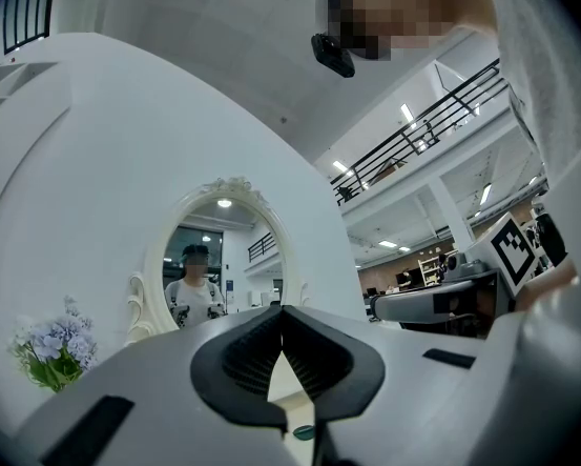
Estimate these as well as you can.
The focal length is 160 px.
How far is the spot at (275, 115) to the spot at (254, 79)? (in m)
1.09 metres
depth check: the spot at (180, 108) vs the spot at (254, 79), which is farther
The spot at (254, 79)
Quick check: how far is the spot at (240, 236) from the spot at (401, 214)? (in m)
3.76 metres
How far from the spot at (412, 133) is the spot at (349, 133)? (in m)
1.87 metres
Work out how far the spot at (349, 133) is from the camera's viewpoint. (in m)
3.98 metres
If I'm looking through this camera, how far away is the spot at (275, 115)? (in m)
3.65 metres
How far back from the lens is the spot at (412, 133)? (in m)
2.53 metres
